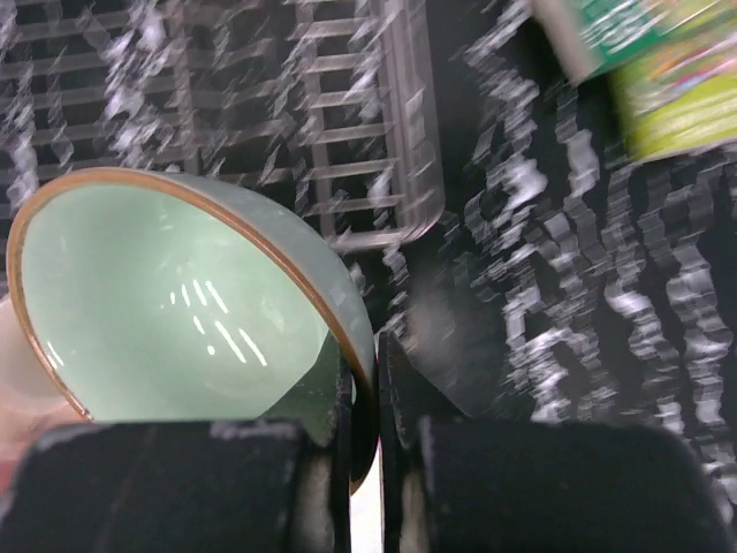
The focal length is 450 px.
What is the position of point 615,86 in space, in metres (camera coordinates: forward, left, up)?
(0.379, -0.206, 0.165)

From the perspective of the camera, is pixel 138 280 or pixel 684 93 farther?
pixel 684 93

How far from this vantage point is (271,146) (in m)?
0.402

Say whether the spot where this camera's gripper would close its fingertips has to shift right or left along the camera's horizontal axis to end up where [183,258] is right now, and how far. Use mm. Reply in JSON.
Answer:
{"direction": "left", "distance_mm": 61}

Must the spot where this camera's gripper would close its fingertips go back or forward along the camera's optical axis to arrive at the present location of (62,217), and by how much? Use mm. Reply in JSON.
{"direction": "back", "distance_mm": 23}

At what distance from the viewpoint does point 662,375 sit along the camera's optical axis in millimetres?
392

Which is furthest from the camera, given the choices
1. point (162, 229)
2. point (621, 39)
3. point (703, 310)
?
point (703, 310)

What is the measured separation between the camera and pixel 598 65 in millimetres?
340

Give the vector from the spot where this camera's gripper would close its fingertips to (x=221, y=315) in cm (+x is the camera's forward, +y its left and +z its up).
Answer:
(1.0, 5.2, 0.7)

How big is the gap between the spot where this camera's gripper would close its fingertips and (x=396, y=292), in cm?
25.0

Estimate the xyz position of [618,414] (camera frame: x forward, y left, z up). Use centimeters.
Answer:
(39.3, -21.6, -11.7)

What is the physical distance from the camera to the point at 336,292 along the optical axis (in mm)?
109

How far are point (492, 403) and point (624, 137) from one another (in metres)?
0.260

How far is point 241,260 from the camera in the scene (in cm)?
14.9

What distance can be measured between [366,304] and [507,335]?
0.414 ft

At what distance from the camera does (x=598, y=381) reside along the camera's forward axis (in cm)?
39.3

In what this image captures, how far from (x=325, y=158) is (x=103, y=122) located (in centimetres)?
20.6

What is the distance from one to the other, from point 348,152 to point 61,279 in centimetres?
29.6

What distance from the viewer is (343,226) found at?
1.311 feet

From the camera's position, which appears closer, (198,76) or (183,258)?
(183,258)

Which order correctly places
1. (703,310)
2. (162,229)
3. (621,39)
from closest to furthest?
(162,229) → (621,39) → (703,310)

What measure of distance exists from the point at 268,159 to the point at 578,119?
0.908 feet

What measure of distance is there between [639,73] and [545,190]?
0.377 feet

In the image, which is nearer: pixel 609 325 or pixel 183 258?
pixel 183 258

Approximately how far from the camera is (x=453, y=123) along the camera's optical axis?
39.8 centimetres

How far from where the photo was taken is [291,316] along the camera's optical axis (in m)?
0.156

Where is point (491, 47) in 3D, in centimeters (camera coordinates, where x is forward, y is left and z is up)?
(39.8, -10.5, 20.8)
